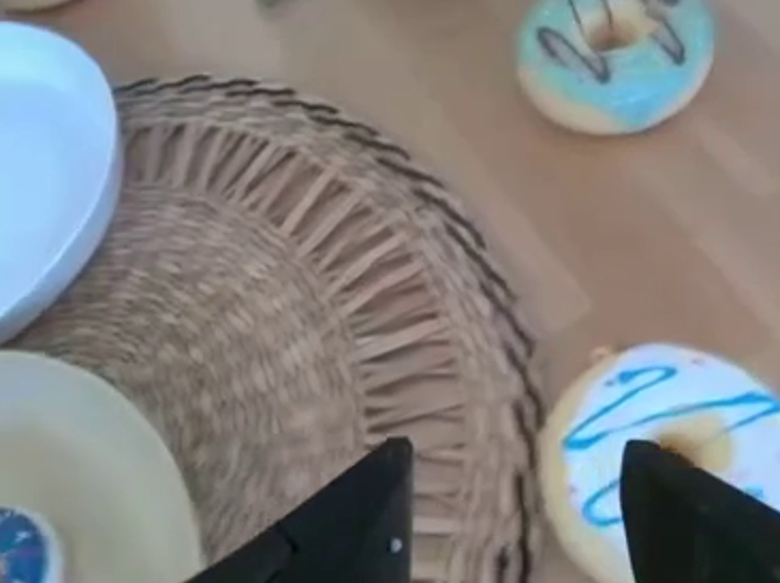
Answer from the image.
Work out how much the end effector should move sideways and vertically to point at the mint-green donut at (x=614, y=52). In inches, please.
=> right 2 and up 3
How far across, left or right, is the pale-green plate at (x=92, y=451) from the jaws in inches?
=> left 6
How much more forward travel do the fingers need to be level with the pale-green plate at (x=92, y=451) in inches? Digits only.
=> 5
Still short of the cream donut at (x=755, y=447) after the jaws advance 2 inches straight ahead? Answer yes or no.
=> yes
how far ahead of the gripper tips is the mint-green donut at (x=614, y=52) along its axis
In inches, please. Digits only.
=> 8
Left or right of the claw is the cream donut at (x=755, y=447)?
=> right
